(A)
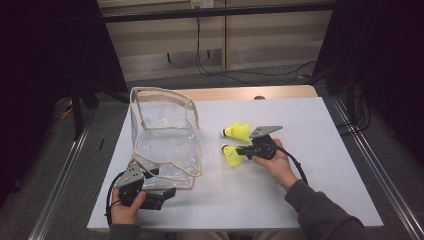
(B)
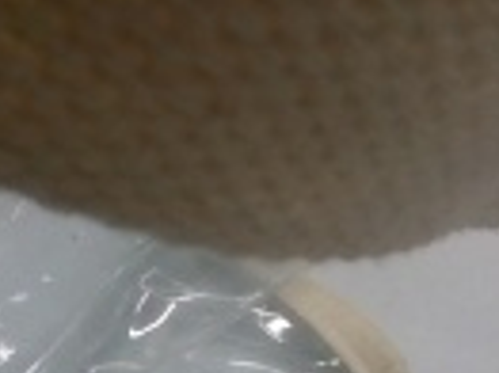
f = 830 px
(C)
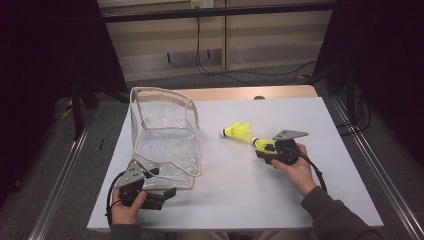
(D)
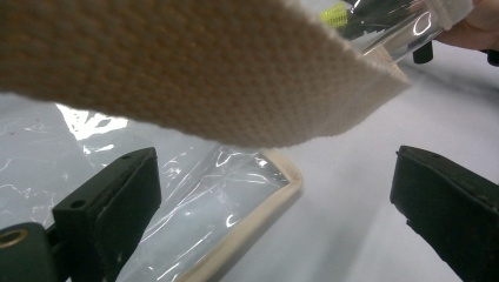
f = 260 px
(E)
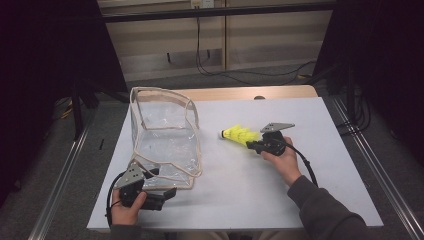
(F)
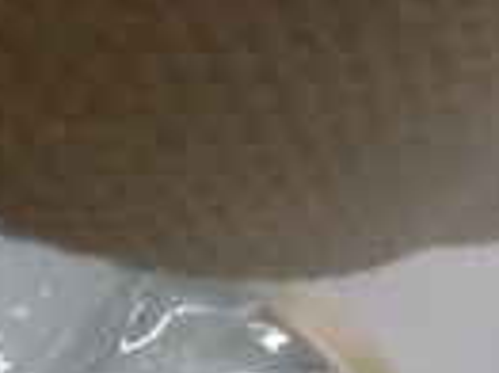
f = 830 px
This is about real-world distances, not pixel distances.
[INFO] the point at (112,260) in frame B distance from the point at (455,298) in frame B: 8.8 cm
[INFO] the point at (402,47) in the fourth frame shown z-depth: 12.7 cm
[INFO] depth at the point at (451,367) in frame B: 19.5 cm
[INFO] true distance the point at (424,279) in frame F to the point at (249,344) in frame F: 6.1 cm
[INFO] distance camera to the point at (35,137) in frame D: 18.1 cm
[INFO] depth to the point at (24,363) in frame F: 17.6 cm
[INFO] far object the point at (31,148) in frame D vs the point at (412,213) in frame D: the point at (31,148) in frame D
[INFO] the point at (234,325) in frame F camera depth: 18.7 cm
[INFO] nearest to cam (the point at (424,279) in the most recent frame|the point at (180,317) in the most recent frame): the point at (180,317) in the most recent frame
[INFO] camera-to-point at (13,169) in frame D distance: 16.0 cm
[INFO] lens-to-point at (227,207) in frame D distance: 16.3 cm
